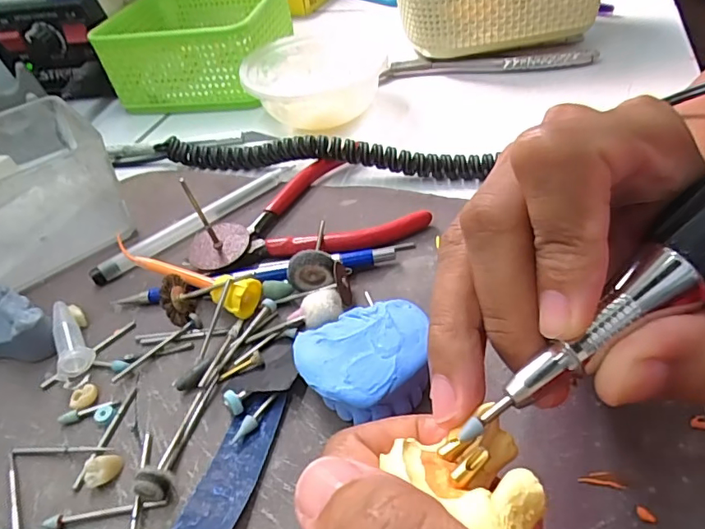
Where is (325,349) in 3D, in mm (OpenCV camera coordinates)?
(-10, 33, 202)

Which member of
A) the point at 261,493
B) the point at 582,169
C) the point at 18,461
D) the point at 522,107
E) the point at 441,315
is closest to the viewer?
the point at 582,169

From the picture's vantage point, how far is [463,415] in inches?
4.98

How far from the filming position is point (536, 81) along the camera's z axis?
381 mm

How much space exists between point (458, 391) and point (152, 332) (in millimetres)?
167

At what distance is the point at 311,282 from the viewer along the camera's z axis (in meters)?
0.246

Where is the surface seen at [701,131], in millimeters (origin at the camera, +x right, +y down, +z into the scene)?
(159, -61, 223)

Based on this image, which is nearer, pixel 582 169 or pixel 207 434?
pixel 582 169

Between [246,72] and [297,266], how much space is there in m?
0.183

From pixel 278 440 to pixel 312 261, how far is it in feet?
0.255

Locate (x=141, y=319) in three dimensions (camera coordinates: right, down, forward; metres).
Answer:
(-0.101, 0.026, 0.255)

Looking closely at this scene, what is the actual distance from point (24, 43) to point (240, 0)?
17.9cm

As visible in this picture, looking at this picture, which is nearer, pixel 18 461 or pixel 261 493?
pixel 261 493

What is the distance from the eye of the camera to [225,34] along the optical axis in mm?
366

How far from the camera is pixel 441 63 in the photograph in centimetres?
40.4

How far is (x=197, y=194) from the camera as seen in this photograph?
32.9cm

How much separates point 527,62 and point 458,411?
0.342m

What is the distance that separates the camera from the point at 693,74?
1.188ft

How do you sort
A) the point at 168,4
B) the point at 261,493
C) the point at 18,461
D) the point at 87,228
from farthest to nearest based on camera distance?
the point at 168,4 > the point at 87,228 > the point at 18,461 > the point at 261,493

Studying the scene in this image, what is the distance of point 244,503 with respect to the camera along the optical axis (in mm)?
181

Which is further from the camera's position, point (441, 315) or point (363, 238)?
point (363, 238)

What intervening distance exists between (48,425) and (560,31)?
1.363 ft
